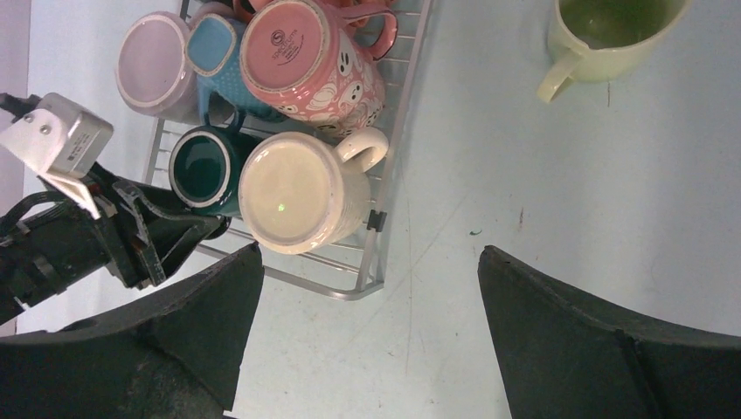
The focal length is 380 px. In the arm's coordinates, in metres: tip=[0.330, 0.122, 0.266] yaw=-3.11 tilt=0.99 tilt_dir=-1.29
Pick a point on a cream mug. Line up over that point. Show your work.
Cream mug: pixel (304, 185)
Spot straight below the gripper: (458, 237)
Gap right in the picture ~ -0.105 m
Gap up in the picture ~ 0.044 m
Picture right, in the arm's axes = (cos(yaw), sin(yaw)) = (cos(-3.11), sin(-3.11)) = (-1.000, -0.032)
Picture up, in the arm's axes = (-sin(yaw), cos(yaw)) = (0.032, -1.000)
Move = gap right * picture right + gap up * picture up = -0.105 * (-1.000, -0.032) + 0.044 * (0.032, -1.000) = (0.106, -0.041) m
Goal = tip + move = (0.330, 0.122) + (0.106, -0.041) = (0.436, 0.081) m
Distance to move = sqrt(0.106**2 + (-0.041)**2) = 0.114 m
Already lined up (within 0.02 m)? 0.114 >= 0.02, so no
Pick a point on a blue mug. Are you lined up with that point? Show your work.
Blue mug: pixel (211, 48)
Spot straight below the gripper: (458, 237)
Gap right in the picture ~ -0.183 m
Gap up in the picture ~ 0.162 m
Picture right, in the arm's axes = (cos(yaw), sin(yaw)) = (cos(-3.11), sin(-3.11)) = (-1.000, -0.032)
Picture up, in the arm's axes = (-sin(yaw), cos(yaw)) = (0.032, -1.000)
Move = gap right * picture right + gap up * picture up = -0.183 * (-1.000, -0.032) + 0.162 * (0.032, -1.000) = (0.188, -0.156) m
Goal = tip + move = (0.330, 0.122) + (0.188, -0.156) = (0.518, -0.034) m
Distance to move = sqrt(0.188**2 + (-0.156)**2) = 0.244 m
Lined up (within 0.02 m)? 0.244 >= 0.02, so no
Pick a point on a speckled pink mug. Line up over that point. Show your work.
Speckled pink mug: pixel (309, 73)
Spot straight below the gripper: (458, 237)
Gap right in the picture ~ -0.080 m
Gap up in the picture ~ 0.120 m
Picture right, in the arm's axes = (cos(yaw), sin(yaw)) = (cos(-3.11), sin(-3.11)) = (-1.000, -0.032)
Picture up, in the arm's axes = (-sin(yaw), cos(yaw)) = (0.032, -1.000)
Move = gap right * picture right + gap up * picture up = -0.080 * (-1.000, -0.032) + 0.120 * (0.032, -1.000) = (0.084, -0.117) m
Goal = tip + move = (0.330, 0.122) + (0.084, -0.117) = (0.414, 0.005) m
Distance to move = sqrt(0.084**2 + (-0.117)**2) = 0.144 m
Already lined up (within 0.02 m)? 0.144 >= 0.02, so no
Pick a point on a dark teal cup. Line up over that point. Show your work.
Dark teal cup: pixel (211, 150)
Spot straight below the gripper: (458, 237)
Gap right in the picture ~ -0.200 m
Gap up in the picture ~ 0.080 m
Picture right, in the arm's axes = (cos(yaw), sin(yaw)) = (cos(-3.11), sin(-3.11)) = (-1.000, -0.032)
Picture up, in the arm's axes = (-sin(yaw), cos(yaw)) = (0.032, -1.000)
Move = gap right * picture right + gap up * picture up = -0.200 * (-1.000, -0.032) + 0.080 * (0.032, -1.000) = (0.203, -0.074) m
Goal = tip + move = (0.330, 0.122) + (0.203, -0.074) = (0.533, 0.048) m
Distance to move = sqrt(0.203**2 + (-0.074)**2) = 0.216 m
Already lined up (within 0.02 m)? 0.216 >= 0.02, so no
